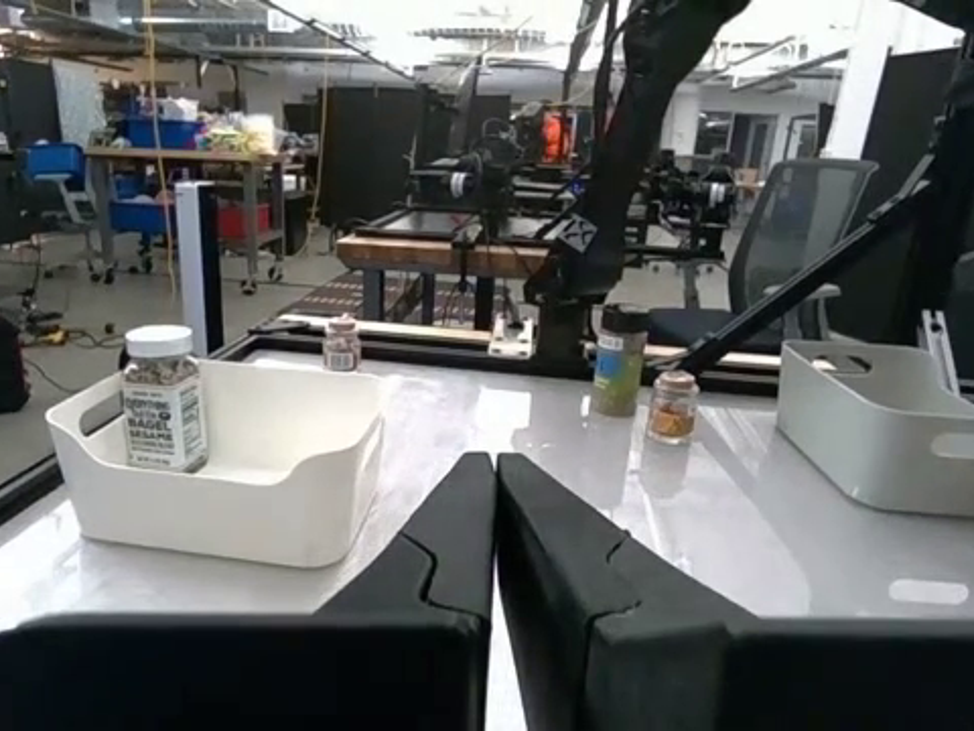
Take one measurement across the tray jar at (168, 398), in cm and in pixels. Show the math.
True size ≈ 4.9 cm
Endpoints: (121, 401), (204, 396)
Apparent size = √((204 - 121)² + (401 - 396)²) = 83 px
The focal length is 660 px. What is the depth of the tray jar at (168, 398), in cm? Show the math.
Depth = focal length × true size / apparent size = 660 × 4.9 / 83 = 39.0 cm
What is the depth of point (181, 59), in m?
4.340
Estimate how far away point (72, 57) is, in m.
4.328
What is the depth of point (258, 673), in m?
0.034
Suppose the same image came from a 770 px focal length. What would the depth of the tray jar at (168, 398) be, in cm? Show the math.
Depth = focal length × true size / apparent size = 770 × 4.9 / 83 = 45.5 cm
